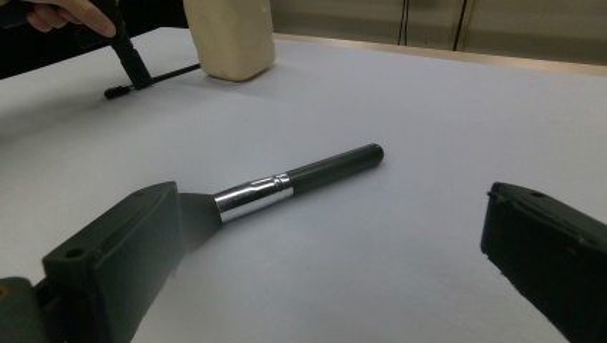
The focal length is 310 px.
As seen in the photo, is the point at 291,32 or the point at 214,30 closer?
the point at 214,30

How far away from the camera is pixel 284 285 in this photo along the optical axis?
0.166 m

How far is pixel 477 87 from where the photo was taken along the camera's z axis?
1.076 feet

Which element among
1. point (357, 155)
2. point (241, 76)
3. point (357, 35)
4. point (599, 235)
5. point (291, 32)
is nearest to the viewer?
point (599, 235)

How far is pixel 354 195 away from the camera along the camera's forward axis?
21.5cm

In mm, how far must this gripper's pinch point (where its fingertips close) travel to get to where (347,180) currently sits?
117

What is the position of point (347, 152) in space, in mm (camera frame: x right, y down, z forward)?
(33, -15, 232)

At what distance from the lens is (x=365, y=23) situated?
1.450 metres

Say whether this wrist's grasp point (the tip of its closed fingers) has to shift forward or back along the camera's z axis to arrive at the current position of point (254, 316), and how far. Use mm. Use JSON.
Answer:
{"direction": "forward", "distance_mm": 41}

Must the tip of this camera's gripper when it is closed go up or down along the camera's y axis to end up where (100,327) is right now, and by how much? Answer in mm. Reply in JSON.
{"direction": "down", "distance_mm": 20}

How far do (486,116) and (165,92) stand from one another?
35.4 cm

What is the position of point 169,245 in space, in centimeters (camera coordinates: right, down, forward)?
(-3.4, 1.9, 8.0)

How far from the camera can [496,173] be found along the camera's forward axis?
8.71 inches

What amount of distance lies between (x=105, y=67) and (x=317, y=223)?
459mm

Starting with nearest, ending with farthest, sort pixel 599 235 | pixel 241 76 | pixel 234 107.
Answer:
pixel 599 235 → pixel 234 107 → pixel 241 76

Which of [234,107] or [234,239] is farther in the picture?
[234,107]

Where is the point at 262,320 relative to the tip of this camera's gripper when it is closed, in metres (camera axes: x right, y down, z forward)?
(-0.028, 0.065, 0.039)

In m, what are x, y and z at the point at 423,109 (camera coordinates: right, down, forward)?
(0.117, -0.061, 0.301)

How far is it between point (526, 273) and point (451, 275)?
0.092 metres

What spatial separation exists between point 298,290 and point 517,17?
1476 millimetres

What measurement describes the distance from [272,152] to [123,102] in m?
0.223

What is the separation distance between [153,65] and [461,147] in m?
0.435

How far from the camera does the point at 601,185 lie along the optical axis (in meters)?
0.204

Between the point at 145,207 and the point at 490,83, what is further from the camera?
the point at 490,83

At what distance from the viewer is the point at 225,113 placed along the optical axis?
324 millimetres

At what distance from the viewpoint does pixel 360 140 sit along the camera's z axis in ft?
0.874

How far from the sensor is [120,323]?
60 millimetres
